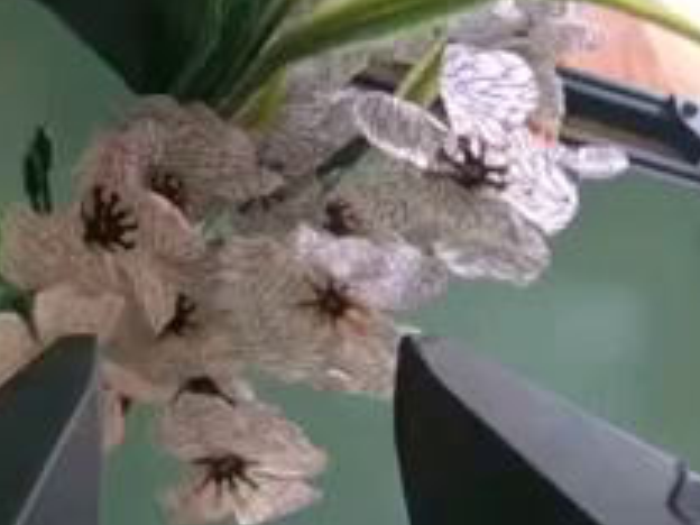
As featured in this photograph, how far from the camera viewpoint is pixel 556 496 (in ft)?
0.248

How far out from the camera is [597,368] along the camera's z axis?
58.0cm

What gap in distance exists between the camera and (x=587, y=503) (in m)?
0.075

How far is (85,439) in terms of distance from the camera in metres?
0.087

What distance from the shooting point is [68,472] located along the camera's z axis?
82 mm

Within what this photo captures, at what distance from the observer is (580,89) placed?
687mm
